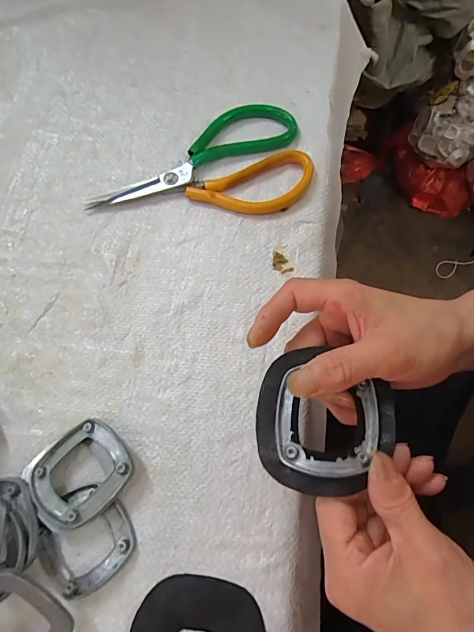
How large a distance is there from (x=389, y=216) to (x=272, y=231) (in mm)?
940

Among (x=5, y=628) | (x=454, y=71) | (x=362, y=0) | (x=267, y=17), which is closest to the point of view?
(x=5, y=628)

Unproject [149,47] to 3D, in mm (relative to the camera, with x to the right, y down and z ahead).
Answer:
(-86, -271, 417)

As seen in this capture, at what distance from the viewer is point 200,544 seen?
0.252m

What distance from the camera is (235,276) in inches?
12.56

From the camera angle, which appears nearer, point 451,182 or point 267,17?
point 267,17

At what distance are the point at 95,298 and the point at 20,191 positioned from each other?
0.447 ft

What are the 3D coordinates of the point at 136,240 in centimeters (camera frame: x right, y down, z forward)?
(-8.3, -6.3, 34.1)

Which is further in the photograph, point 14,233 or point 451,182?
point 451,182

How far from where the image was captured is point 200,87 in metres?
0.393

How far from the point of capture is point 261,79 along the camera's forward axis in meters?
0.387

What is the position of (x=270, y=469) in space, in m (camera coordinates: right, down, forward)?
(0.018, 0.082, 0.203)

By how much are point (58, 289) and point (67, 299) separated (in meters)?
0.013

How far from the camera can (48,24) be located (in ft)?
1.446

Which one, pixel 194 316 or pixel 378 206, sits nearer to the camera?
pixel 194 316

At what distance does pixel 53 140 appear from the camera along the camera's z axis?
15.49 inches

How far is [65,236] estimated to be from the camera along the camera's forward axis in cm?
35.1

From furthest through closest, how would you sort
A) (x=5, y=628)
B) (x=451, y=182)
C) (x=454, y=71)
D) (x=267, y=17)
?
(x=451, y=182) → (x=454, y=71) → (x=267, y=17) → (x=5, y=628)

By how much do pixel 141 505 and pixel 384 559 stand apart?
0.163m

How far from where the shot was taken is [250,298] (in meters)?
0.311

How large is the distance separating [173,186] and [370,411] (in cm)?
24.9

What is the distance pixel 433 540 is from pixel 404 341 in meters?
0.097

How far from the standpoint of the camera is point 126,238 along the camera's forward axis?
34.1 centimetres
